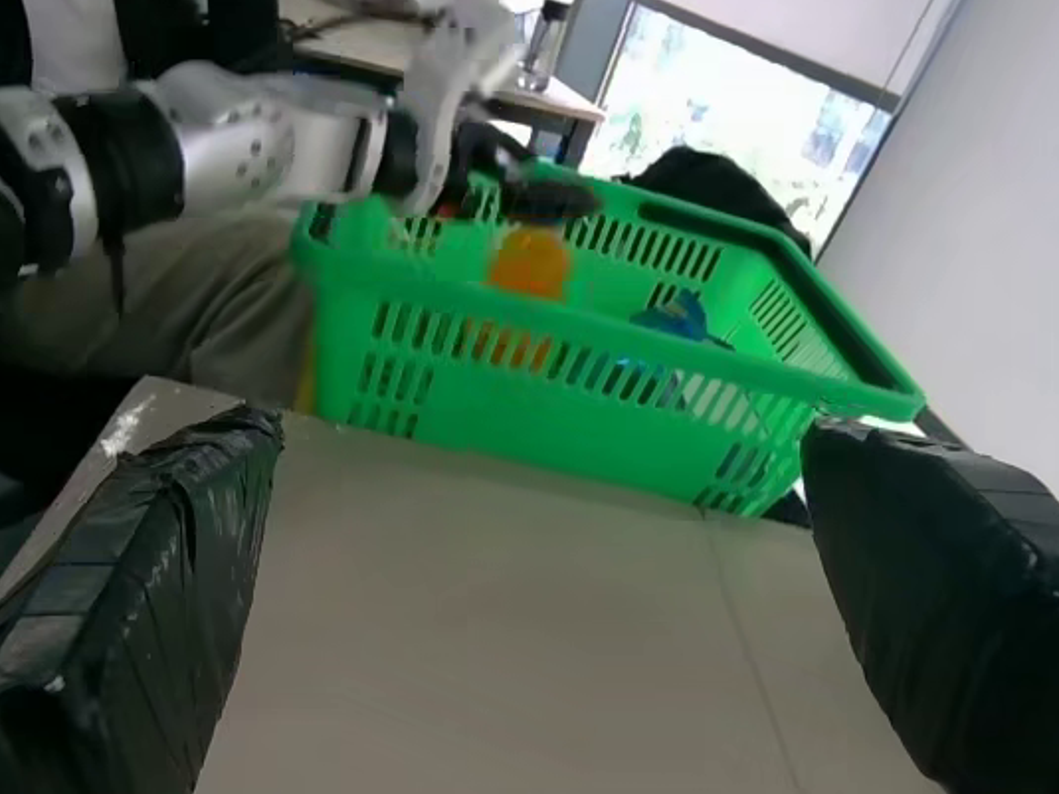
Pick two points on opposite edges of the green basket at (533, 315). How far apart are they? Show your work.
True size ≈ 38.6 cm
Opposite edges: (295, 260), (922, 405)
Size in the image = √((922 - 295)² + (405 - 260)²) = 644 px
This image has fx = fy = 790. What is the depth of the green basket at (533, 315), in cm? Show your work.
Distance = focal length × true size / size in the image = 790 × 38.6 / 644 = 47.4 cm
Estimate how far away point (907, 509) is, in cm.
7.8
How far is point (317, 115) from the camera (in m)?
0.370
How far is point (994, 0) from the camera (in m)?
1.011
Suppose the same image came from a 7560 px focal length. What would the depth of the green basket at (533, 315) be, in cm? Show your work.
Distance = focal length × true size / size in the image = 7560 × 38.6 / 644 = 453.1 cm
